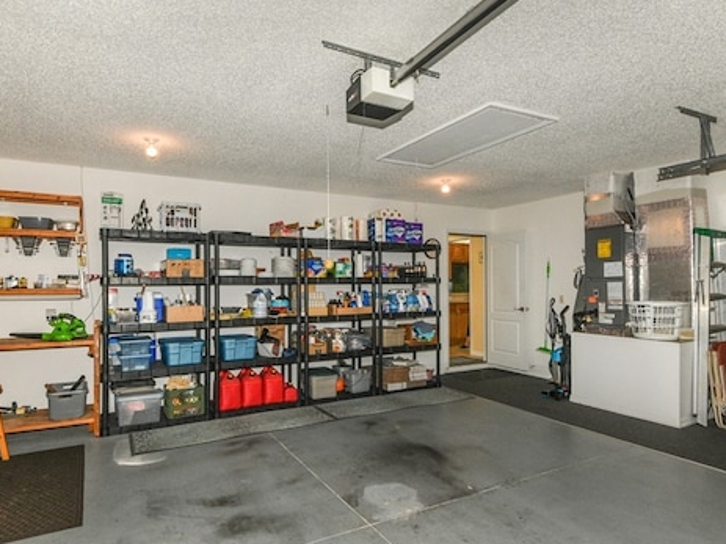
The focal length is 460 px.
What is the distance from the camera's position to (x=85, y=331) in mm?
4462

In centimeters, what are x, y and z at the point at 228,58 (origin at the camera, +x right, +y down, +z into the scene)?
(-75, -118, 254)

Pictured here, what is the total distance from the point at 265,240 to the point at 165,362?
1.66m

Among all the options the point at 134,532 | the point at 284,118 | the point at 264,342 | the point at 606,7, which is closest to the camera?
the point at 606,7

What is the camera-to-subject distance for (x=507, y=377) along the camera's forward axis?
6.76 metres

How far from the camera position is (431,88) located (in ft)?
9.64

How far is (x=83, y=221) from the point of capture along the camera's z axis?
4.75 meters

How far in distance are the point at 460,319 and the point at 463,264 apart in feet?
3.48

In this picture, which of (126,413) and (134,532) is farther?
(126,413)

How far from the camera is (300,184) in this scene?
5.70 m

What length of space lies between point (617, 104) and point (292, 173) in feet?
10.5

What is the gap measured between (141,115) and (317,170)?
1.99 m

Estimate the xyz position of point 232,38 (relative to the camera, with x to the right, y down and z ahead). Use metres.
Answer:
(-0.66, -1.18, 2.33)

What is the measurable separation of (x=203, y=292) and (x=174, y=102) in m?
2.53

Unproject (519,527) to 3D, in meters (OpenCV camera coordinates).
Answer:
(0.89, 1.45, 2.59)

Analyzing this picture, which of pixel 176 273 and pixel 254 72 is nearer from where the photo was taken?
pixel 254 72

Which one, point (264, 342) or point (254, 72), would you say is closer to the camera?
point (254, 72)

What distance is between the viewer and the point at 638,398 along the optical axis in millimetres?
4606

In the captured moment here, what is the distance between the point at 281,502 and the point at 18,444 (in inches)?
106

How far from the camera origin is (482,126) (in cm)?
354

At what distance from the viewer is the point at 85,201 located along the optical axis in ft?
15.8

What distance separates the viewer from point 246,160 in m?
4.60

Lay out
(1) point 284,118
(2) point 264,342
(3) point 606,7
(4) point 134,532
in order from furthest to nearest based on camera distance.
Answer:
(2) point 264,342 → (1) point 284,118 → (4) point 134,532 → (3) point 606,7
